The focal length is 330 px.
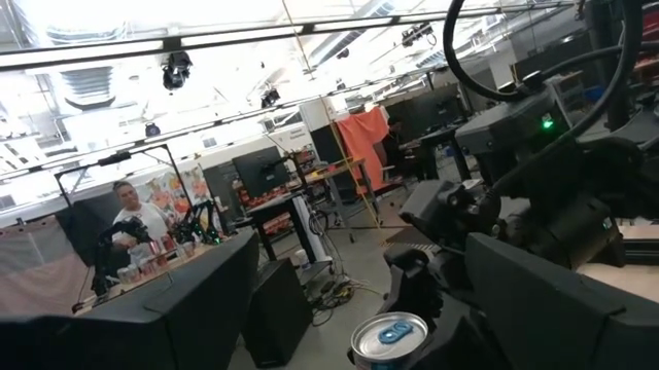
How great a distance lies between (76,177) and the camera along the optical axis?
3.51 meters

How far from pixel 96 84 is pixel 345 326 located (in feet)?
11.55

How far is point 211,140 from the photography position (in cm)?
485.6

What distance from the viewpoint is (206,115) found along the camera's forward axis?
490.0 cm

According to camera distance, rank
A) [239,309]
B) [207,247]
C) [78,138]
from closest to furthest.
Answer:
[239,309], [207,247], [78,138]

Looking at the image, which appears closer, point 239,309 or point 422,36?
point 239,309

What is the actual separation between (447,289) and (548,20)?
18.634 feet

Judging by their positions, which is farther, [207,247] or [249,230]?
[249,230]

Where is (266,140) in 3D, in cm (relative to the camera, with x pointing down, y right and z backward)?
(-75.0, -103.7, -522.3)

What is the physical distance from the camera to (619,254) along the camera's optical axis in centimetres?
24.7

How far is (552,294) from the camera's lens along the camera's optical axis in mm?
70

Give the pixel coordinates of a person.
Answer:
(152, 219)

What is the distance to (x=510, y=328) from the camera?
8.4cm

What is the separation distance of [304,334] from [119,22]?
286.2cm

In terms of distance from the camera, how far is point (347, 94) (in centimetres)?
531.3

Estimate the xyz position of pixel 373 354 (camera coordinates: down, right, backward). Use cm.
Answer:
(10.3, 2.5, -20.6)

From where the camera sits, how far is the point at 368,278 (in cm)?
313.1

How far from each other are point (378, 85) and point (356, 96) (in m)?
0.38
